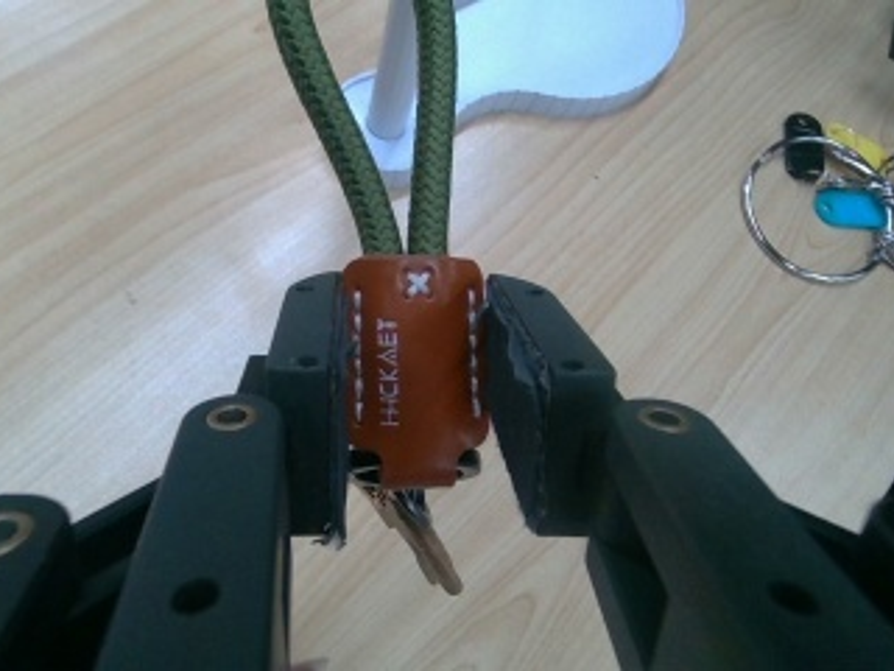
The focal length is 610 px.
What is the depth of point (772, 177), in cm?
34.1
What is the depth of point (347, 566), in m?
0.246
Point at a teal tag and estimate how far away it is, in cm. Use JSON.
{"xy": [847, 208], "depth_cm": 33.8}
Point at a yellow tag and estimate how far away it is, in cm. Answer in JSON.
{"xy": [839, 132], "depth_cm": 34.8}
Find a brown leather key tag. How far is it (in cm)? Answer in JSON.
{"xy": [412, 294], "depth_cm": 10.4}
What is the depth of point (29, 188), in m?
0.275
